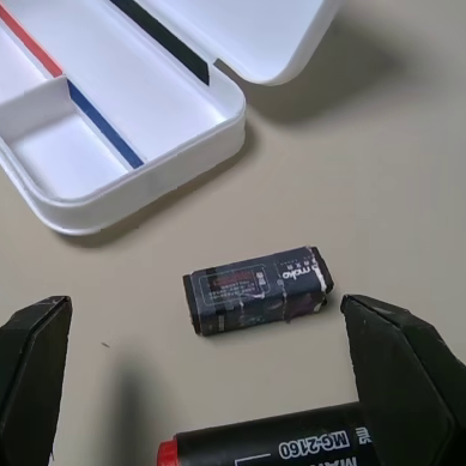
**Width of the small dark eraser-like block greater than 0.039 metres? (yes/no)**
no

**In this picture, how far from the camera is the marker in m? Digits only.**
0.114

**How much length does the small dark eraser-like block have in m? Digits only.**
0.042

